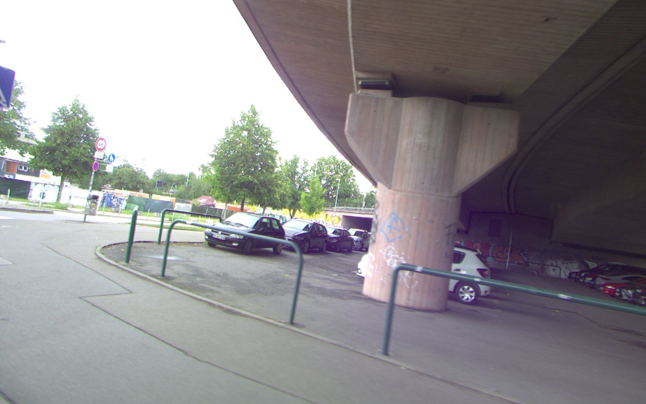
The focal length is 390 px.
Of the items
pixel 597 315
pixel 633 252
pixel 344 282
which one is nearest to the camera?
pixel 344 282

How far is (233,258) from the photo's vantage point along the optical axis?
1139cm

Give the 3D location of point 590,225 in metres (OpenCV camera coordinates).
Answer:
(17.16, 1.49, 24.97)

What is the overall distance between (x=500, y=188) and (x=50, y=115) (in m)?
39.4

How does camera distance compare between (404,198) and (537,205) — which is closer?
(404,198)

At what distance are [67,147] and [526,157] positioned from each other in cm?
3782

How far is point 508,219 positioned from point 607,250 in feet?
29.9

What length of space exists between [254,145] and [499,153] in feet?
82.5

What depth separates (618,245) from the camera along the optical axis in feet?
106

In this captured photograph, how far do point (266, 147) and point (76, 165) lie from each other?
1967cm

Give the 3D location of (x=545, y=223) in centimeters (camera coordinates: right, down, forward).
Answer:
(2231, 210, 3910)

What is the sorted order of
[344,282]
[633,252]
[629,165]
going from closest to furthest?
[344,282], [629,165], [633,252]

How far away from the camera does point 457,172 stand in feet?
28.4

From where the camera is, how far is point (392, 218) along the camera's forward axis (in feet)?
28.7

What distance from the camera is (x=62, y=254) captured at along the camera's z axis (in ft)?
26.0

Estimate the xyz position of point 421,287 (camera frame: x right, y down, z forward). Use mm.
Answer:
(2131, 1782, 8370)

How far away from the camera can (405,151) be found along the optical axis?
28.7ft

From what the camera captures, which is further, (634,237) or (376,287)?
(634,237)

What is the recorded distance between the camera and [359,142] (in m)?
9.01

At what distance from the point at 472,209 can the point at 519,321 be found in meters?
33.4

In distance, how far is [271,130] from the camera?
3070cm

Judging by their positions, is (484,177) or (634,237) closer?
(484,177)

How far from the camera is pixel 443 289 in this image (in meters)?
8.59
